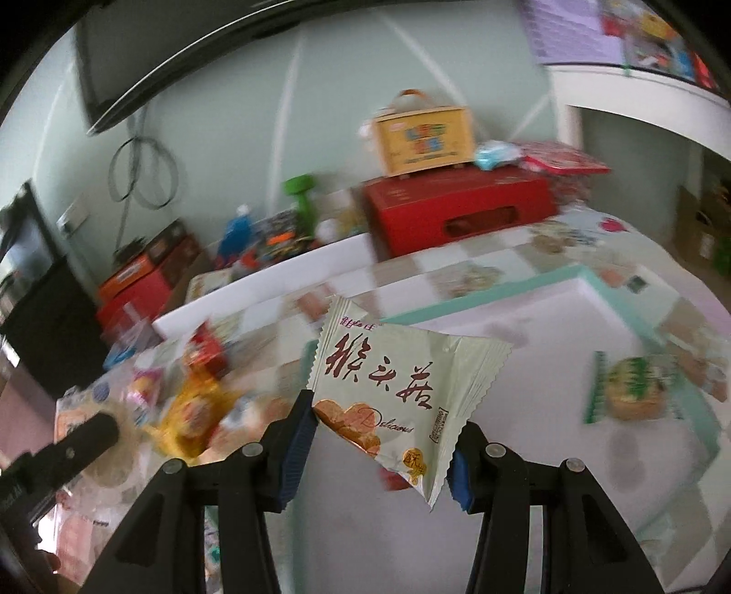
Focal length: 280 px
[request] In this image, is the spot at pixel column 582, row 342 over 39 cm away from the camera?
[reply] No.
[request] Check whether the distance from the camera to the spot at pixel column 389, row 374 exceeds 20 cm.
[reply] No.
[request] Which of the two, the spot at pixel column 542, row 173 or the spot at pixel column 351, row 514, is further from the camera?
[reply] The spot at pixel column 542, row 173.
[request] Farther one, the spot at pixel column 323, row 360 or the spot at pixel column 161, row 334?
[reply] The spot at pixel column 161, row 334.
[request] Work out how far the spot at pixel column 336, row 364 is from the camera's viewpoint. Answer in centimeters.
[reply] 11 cm.
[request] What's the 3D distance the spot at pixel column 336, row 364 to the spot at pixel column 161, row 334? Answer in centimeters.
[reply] 47 cm.
